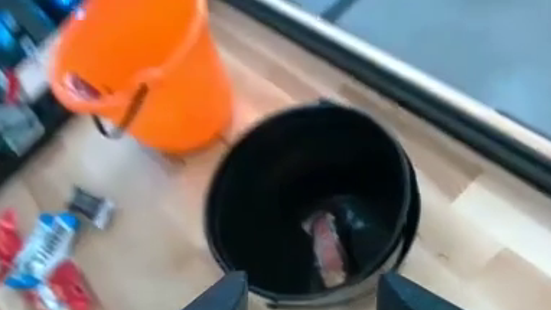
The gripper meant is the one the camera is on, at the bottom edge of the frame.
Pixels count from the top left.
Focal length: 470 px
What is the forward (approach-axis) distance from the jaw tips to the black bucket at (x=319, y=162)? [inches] Still 11.2 in.
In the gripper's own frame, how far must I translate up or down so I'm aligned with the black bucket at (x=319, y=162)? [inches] Shift 1.5 in down.
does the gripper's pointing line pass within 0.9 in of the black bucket nope
